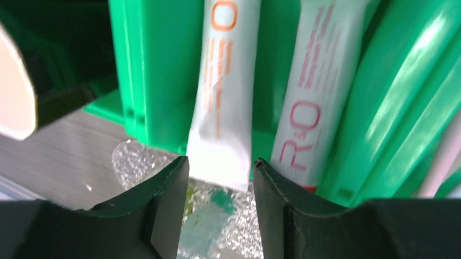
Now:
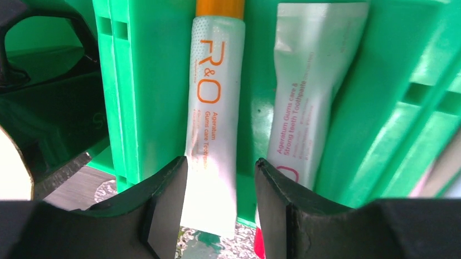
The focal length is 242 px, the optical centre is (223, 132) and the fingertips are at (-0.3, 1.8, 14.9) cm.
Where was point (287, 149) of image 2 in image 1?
[309, 81]
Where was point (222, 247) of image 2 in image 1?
[234, 207]
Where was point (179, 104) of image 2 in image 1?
[192, 30]
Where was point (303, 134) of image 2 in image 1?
[328, 63]
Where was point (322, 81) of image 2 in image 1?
[354, 1]
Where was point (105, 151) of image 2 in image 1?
[113, 93]
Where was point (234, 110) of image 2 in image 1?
[252, 38]
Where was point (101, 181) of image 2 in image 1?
[117, 142]
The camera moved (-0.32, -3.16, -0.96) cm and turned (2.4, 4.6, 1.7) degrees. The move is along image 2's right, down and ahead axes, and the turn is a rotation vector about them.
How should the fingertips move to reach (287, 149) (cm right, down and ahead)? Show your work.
Match in image 1: (309, 81)
Lens distortion: small
Corrected for the turn = (309, 81) rotated by (-2.4, -4.6, -1.7) degrees = (286, 90)
Parallax in y = 90 - 149 = -59 px
Pixels from centre = 90 - 132 = -42 px
Depth = (focal length * move down - pixels from centre * move ahead) / parallax = (242 * (-3.16) - (-42) * (-0.96)) / (-59) = (-764.72 - 40.32) / (-59) = -805.04 / (-59) = 13.6 cm
Right of the camera = (x - centre x) * depth / focal length = (287 - 223) * 13.6 / 242 = 3.6 cm
Down from the camera = (y - centre y) * depth / focal length = (149 - 132) * 13.6 / 242 = 1.0 cm
Offset = (right, down, depth) - fingertips = (3.6, 1.0, 13.6) - (-0.3, 1.8, 14.9) = (3.9, -0.8, -1.3) cm
Between the fingers? maybe
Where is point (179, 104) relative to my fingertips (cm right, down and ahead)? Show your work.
Match in image 1: (192, 30)
Lens distortion: small
Corrected for the turn = (192, 30) rotated by (-2.4, -4.6, -1.7) degrees = (170, 42)
Parallax in y = 42 - 104 = -62 px
Pixels from centre = 42 - 132 = -90 px
Depth = (focal length * move down - pixels from centre * move ahead) / parallax = (242 * (-3.16) - (-90) * (-0.96)) / (-62) = (-764.72 - 86.4) / (-62) = -851.12 / (-62) = 13.7 cm
Right of the camera = (x - centre x) * depth / focal length = (179 - 223) * 13.7 / 242 = -2.5 cm
Down from the camera = (y - centre y) * depth / focal length = (104 - 132) * 13.7 / 242 = -1.6 cm
Offset = (right, down, depth) - fingertips = (-2.5, -1.6, 13.7) - (-0.3, 1.8, 14.9) = (-2.2, -3.4, -1.2) cm
Between the fingers? no
